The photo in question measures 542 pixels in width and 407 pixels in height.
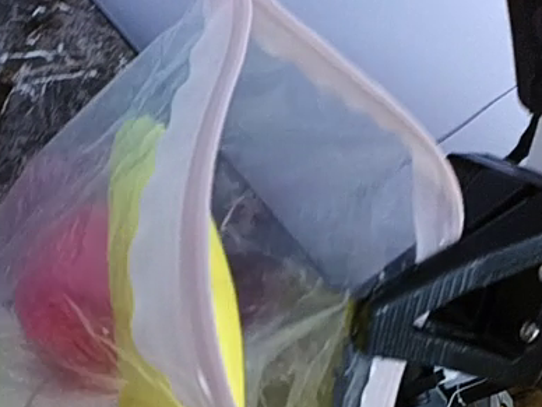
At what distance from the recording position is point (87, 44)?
59.7 cm

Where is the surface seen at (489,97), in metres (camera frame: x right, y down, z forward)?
(0.291, -0.143, 0.584)

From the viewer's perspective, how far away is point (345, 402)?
126 millimetres

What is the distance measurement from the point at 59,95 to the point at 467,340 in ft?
1.700

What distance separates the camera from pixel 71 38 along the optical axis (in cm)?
58.1

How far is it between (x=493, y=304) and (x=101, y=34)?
2.098 ft

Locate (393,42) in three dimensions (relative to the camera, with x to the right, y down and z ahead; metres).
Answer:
(0.163, -0.215, 0.604)

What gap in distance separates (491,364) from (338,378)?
51 mm

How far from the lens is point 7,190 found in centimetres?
40.9

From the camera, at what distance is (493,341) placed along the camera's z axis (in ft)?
0.460

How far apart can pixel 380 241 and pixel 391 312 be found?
0.022m

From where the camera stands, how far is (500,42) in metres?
0.549

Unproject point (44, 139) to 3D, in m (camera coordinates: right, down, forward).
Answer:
(-0.242, -0.070, 0.471)

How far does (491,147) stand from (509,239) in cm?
54.3

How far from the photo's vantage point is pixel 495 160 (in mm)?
166

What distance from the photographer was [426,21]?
1.891ft

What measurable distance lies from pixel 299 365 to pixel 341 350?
1.2 centimetres

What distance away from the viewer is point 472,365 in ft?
0.435

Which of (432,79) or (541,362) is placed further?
(432,79)
